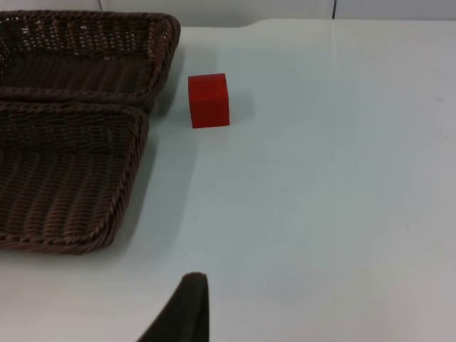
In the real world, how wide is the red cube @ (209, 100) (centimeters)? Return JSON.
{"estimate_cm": 5.0}
